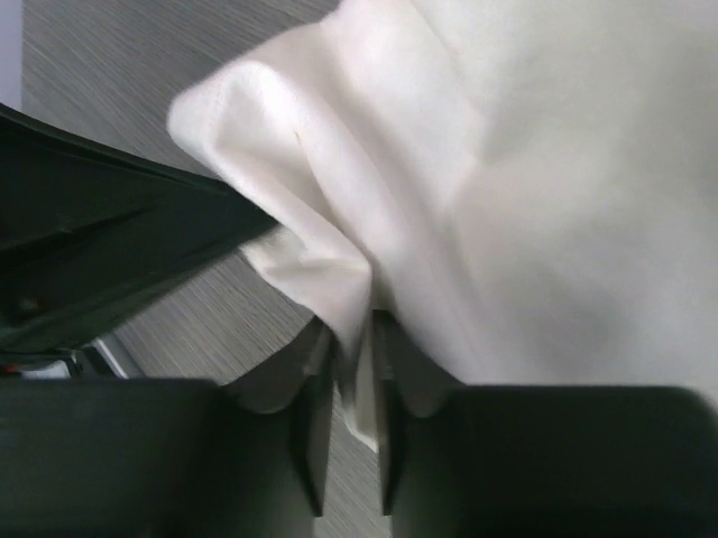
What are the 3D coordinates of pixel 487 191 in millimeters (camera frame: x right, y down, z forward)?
(34, -21, 119)

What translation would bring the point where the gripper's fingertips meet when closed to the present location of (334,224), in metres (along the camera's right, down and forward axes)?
(-0.005, -0.031, -0.021)

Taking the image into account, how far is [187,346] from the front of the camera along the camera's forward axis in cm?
24.4

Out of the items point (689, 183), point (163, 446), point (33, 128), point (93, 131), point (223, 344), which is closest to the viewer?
point (163, 446)

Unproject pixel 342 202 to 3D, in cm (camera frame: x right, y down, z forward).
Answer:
(-0.5, -1.9, 12.4)

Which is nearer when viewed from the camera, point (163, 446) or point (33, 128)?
point (163, 446)

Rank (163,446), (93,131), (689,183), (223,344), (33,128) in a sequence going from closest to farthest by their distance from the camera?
(163,446), (689,183), (33,128), (223,344), (93,131)

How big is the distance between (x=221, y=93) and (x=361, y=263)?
6.0 centimetres

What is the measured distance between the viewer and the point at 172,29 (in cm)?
20.2

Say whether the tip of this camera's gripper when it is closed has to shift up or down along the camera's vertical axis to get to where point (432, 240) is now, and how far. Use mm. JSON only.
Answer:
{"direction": "up", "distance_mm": 26}

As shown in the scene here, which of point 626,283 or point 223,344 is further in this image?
point 223,344

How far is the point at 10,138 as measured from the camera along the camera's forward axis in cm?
12.0

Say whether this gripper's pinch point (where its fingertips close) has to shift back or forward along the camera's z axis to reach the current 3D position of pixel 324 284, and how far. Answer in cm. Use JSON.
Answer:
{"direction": "back", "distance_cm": 2.6}

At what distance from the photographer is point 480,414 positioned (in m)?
0.034

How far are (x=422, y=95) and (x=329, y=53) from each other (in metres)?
0.032

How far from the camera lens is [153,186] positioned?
0.436ft

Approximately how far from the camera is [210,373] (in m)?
0.234

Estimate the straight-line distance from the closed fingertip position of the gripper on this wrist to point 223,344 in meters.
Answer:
0.100

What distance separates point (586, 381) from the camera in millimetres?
114

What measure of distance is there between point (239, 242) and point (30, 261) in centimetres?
5.5

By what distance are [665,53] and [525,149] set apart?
3.4 centimetres

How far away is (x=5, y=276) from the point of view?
113 millimetres

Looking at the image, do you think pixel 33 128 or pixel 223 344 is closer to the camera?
pixel 33 128

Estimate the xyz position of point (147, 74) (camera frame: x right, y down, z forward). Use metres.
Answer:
(-0.108, -0.099, 0.221)

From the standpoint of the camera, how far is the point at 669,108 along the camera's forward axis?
93mm
